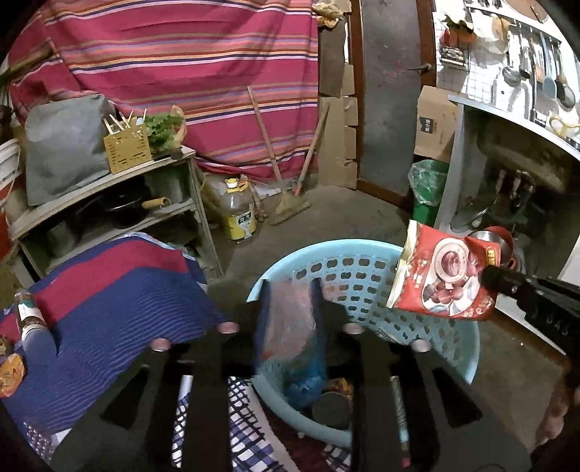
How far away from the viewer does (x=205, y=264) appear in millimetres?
957

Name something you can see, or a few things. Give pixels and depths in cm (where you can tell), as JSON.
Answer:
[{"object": "orange wrapper", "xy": [11, 374]}, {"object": "oil jug", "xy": [237, 211], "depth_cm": 105.9}, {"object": "blurred pinkish-blue wrapper", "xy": [290, 327]}, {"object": "dark can", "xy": [332, 410], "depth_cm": 23.6}, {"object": "bag", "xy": [446, 276], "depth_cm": 15.2}, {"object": "bottle", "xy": [31, 320]}]

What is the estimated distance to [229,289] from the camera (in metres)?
0.898

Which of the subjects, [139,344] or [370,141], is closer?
[139,344]

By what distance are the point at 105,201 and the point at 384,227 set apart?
137.0 cm

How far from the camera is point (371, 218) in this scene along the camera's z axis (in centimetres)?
131.7

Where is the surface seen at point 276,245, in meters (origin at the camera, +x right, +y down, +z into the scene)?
(-0.071, 0.069, 1.132)

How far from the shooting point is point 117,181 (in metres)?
0.520

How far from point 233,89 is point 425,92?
106.9 cm

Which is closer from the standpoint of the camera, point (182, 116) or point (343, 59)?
point (182, 116)

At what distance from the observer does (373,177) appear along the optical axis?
1503 millimetres

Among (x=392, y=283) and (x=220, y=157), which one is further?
(x=220, y=157)

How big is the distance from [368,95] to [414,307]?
4.933 ft

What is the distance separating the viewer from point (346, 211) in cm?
139.2

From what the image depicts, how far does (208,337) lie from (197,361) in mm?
13

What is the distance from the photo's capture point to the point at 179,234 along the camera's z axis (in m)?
0.947

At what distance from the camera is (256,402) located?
5.25 inches

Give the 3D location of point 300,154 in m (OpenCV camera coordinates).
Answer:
(0.071, -0.520, 1.467)
